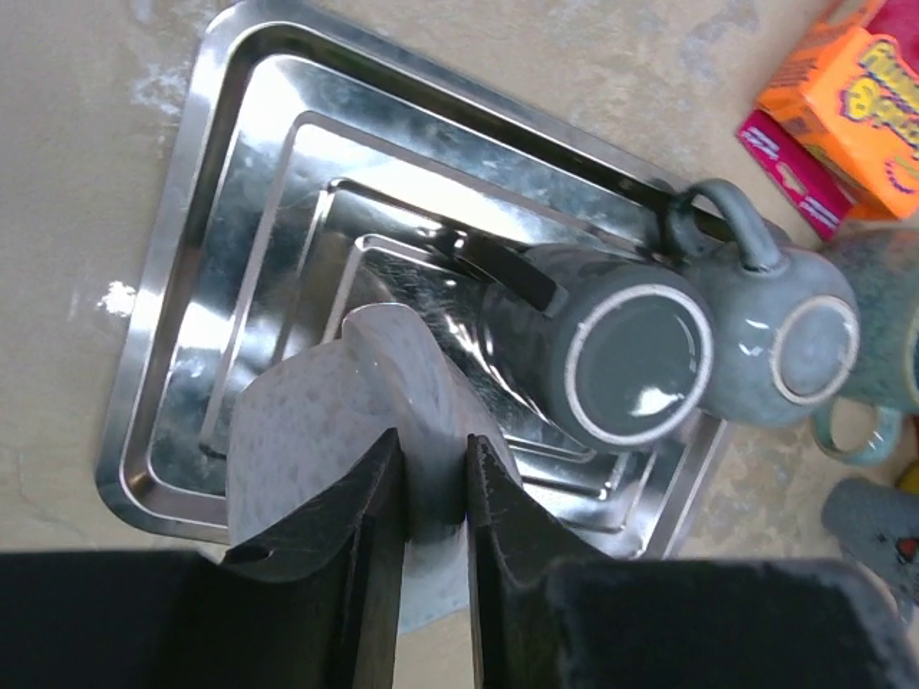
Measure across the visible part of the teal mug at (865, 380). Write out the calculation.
Real size ≈ 13.6 cm
Opposite edges: (865, 231), (865, 465)
Size in pixels = 465 - 231 = 234 px
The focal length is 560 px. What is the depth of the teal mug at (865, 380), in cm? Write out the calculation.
Distance = focal length × real size / size in pixels = 560 × 13.6 / 234 = 32.5 cm
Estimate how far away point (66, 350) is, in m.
0.253
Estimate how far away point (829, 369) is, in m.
0.270
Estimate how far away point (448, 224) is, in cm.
28.8
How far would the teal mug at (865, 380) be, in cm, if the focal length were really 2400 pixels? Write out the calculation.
Distance = focal length × real size / size in pixels = 2400 × 13.6 / 234 = 139.5 cm
